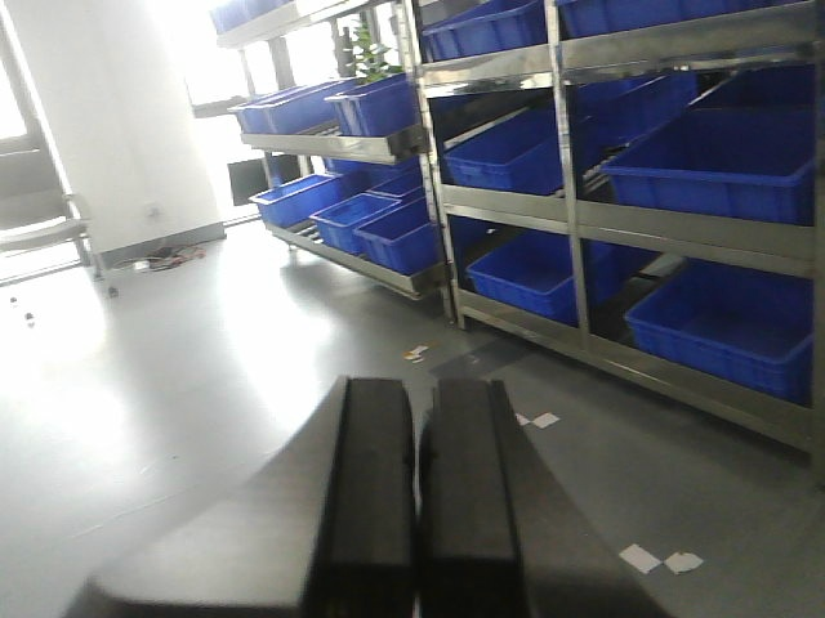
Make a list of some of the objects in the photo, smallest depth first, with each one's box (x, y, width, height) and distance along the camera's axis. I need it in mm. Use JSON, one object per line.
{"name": "metal shelving rack", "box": [403, 0, 422, 482], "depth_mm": 1135}
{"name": "blue plastic bin", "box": [602, 109, 213, 115], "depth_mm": 1605}
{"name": "blue plastic bin", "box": [626, 261, 187, 143], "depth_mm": 1707}
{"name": "blue plastic bin", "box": [423, 0, 124, 61], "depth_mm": 1750}
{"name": "blue plastic bin", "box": [691, 66, 124, 42], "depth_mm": 1753}
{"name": "blue plastic bin", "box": [579, 73, 118, 74], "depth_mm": 2065}
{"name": "blue plastic bin", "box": [445, 109, 156, 85], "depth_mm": 2177}
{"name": "blue plastic bin", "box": [467, 230, 188, 96], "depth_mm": 2320}
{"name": "blue plastic bin", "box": [326, 73, 90, 63], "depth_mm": 2366}
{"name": "blue plastic bin", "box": [356, 200, 82, 74], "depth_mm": 2452}
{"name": "blue plastic bin", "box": [311, 193, 90, 62], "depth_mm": 2921}
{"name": "blue plastic bin", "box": [250, 175, 111, 53], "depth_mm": 3716}

